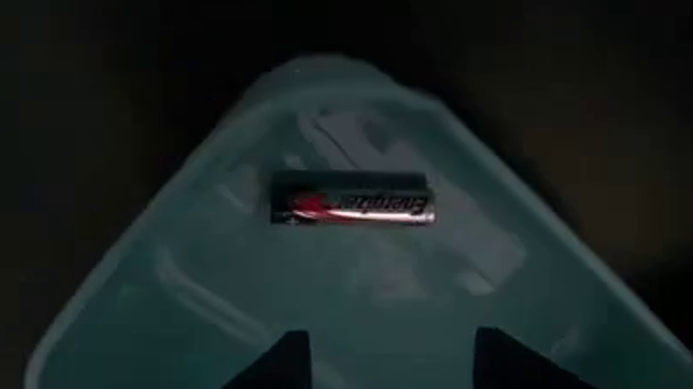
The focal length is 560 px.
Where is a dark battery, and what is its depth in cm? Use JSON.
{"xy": [317, 197], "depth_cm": 14.6}
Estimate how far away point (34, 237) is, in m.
0.16
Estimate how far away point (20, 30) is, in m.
0.13
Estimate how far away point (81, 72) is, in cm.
13.4
